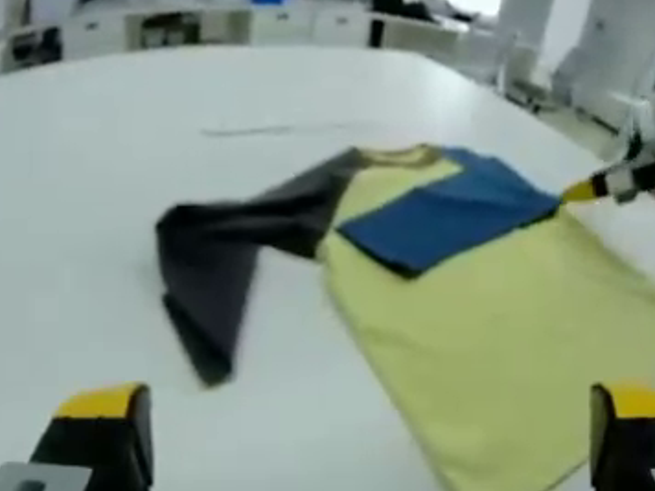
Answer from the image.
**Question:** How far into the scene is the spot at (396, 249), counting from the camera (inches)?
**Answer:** I'd estimate 14.1in.

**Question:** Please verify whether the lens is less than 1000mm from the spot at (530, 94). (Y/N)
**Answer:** N.

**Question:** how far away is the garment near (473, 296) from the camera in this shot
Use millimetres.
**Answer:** The camera is 323mm from the garment near (473, 296).

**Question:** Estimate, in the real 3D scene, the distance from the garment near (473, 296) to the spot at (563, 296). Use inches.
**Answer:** They're about 4.0in apart.

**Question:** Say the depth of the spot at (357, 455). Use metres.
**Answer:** Depth: 0.210m.

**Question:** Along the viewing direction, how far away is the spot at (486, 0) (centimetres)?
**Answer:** Close to 416.0cm.

